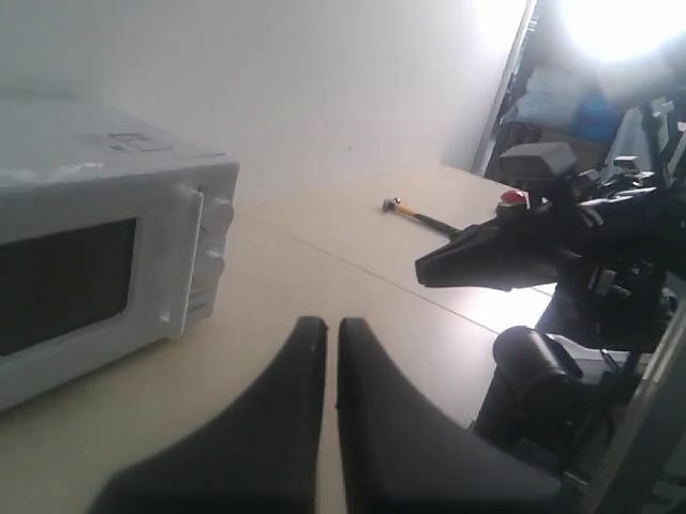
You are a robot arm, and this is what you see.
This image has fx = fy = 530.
point (304, 74) depth value	1.346 metres
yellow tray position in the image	not visible
microwave (x, y)	(102, 246)
